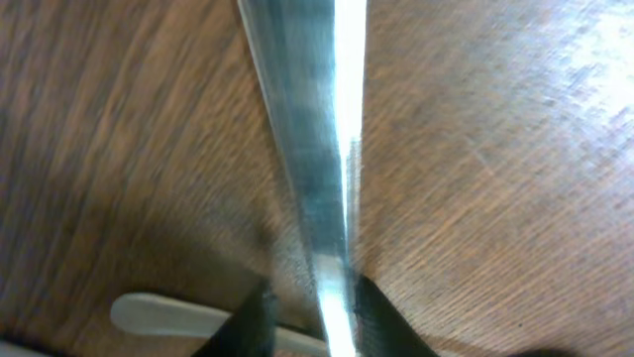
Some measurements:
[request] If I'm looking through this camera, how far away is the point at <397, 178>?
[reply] Roughly 3.0 inches
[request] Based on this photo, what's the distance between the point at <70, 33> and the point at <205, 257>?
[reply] Roughly 2.3 inches
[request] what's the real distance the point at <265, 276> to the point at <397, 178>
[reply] Roughly 1.8 inches
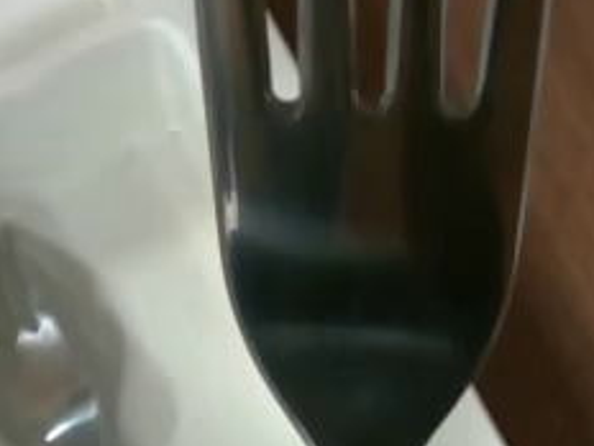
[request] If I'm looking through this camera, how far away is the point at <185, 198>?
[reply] Roughly 9.4 inches
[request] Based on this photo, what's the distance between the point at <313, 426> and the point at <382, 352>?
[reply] Roughly 0.4 inches
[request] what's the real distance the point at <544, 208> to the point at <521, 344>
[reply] Roughly 1.6 inches
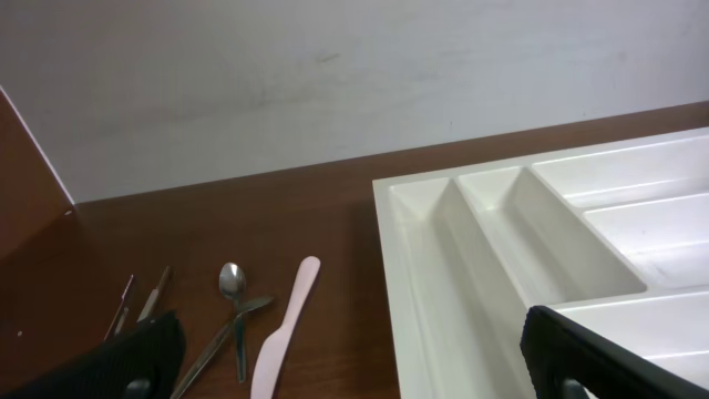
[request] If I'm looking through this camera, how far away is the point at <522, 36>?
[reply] Roughly 21.4 inches
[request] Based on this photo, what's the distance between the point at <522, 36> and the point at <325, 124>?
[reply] Roughly 13.1 inches
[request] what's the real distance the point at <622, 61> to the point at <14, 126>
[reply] Roughly 38.9 inches
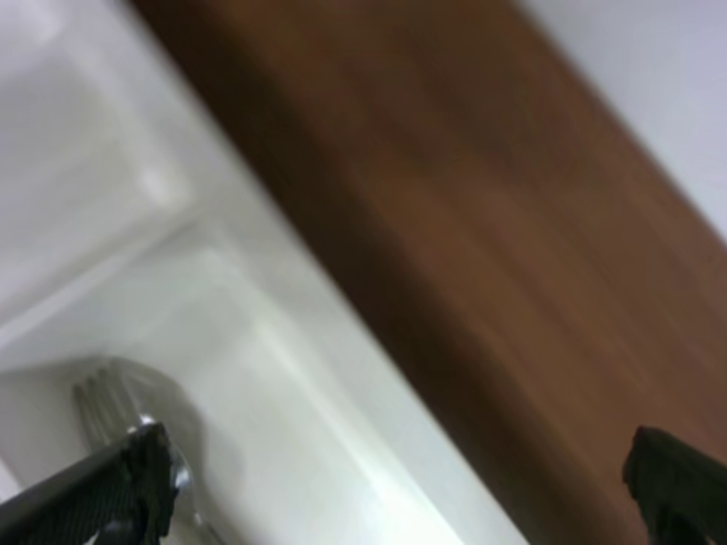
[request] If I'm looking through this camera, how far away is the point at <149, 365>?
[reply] Roughly 8.4 inches
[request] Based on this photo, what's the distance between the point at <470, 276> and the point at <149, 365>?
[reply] Roughly 5.9 inches
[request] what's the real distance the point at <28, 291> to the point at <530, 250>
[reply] Roughly 8.6 inches
